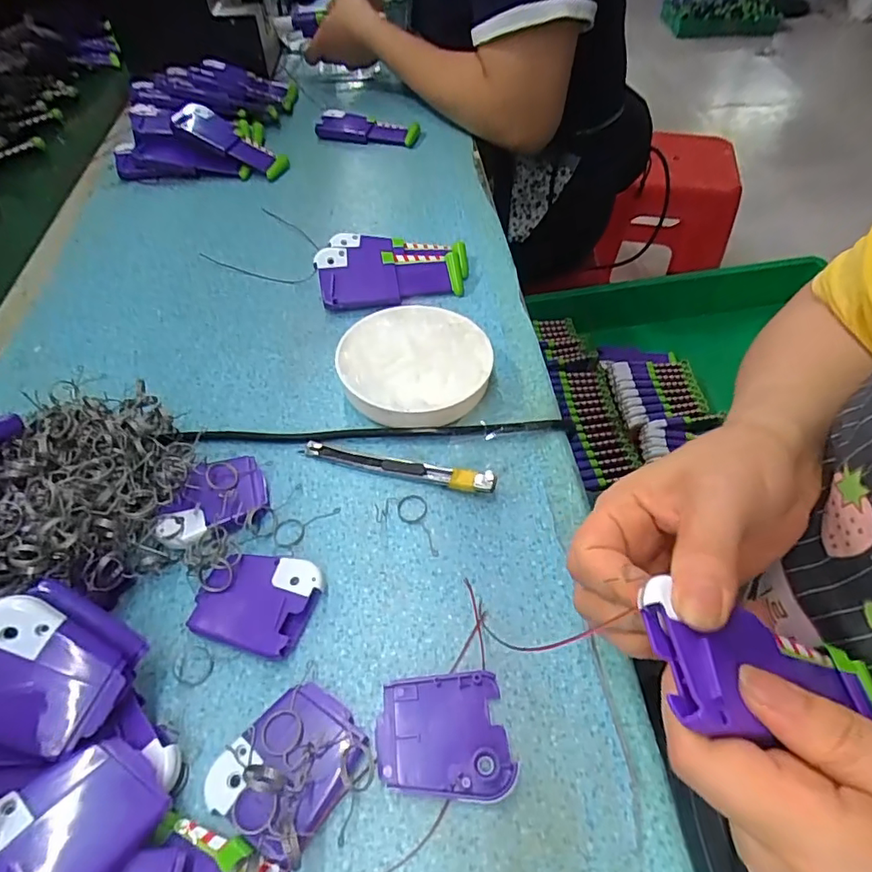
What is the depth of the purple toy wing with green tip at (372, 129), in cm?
64.3
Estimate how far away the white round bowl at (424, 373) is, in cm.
38.0
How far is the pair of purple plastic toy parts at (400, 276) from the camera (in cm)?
45.7
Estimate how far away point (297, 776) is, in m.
0.233
